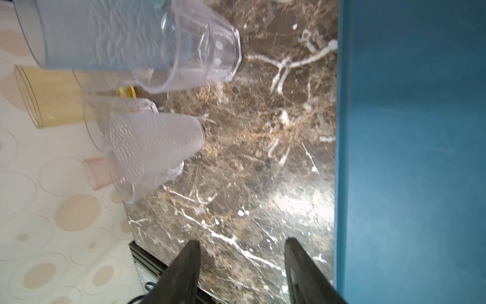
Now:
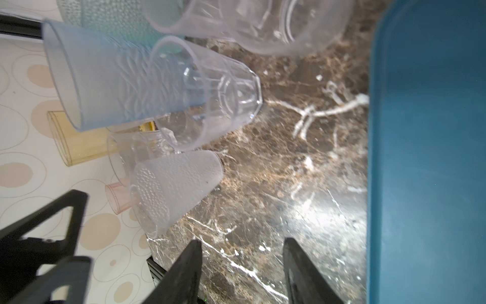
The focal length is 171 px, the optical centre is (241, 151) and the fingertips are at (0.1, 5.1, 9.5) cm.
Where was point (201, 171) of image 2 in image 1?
[180, 131]
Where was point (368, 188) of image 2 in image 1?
[336, 136]
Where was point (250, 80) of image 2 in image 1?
[230, 32]
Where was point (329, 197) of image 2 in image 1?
[303, 150]
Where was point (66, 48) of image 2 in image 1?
out of view
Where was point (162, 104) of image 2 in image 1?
[138, 53]
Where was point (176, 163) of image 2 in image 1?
[154, 119]
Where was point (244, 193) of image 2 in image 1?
[224, 157]
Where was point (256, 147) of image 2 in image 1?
[235, 107]
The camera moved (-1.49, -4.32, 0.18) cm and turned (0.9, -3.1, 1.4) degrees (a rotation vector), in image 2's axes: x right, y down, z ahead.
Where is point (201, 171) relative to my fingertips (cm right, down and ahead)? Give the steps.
Same point in image 1: (180, 131)
Lens distortion: small, but non-square pixels can throw off triangulation
Estimated depth ≈ 22.3 cm
Right of the camera = (x - centre x) × depth / focal length = (201 - 241) × 22.3 / 171 = -5.2 cm
Down from the camera = (y - centre y) × depth / focal length = (171 - 151) × 22.3 / 171 = 2.6 cm
From the fingertips = (right, down, depth) - fingertips = (-5.2, 2.6, 22.3) - (0.1, 5.1, 9.5) = (-5.3, -2.5, 12.8) cm
Between the fingers? no
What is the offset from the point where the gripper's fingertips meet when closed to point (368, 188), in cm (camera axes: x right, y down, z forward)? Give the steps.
Same point in image 1: (336, 136)
Lens distortion: small
Without the rotation = (336, 136) rotated by (-0.9, 3.1, -1.4) degrees = (348, 136)
Parallax in y = 136 - 188 = -52 px
Pixels from centre = 136 - 151 = -15 px
Depth = (focal length × move down - pixels from centre × move ahead) / parallax = (171 × (-4.32) - (-15) × 0.18) / (-52) = (-738.72 - (-2.7)) / (-52) = -736.02 / (-52) = 14.2 cm
Right of the camera ≈ 10.5 cm
Down from the camera ≈ 2.9 cm
From the fingertips = (right, down, depth) - fingertips = (10.5, 2.9, 14.2) - (0.1, 5.1, 9.5) = (10.4, -2.2, 4.7) cm
Between the fingers? no
